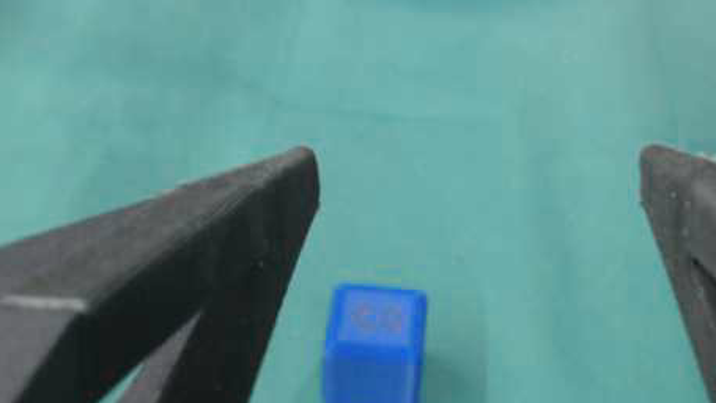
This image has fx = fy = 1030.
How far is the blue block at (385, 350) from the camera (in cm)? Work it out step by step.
Physical size ≈ 3.8 cm
Opposite edges: (324, 345), (421, 353)
Size in the image = sqrt((421 - 324)^2 + (353 - 345)^2) = 97 px
Distance = focal length * physical size / size in the image = 1030 * 3.8 / 97 = 40.4 cm
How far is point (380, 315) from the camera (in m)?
0.410
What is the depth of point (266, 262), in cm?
13.5
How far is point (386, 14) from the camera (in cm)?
64.7
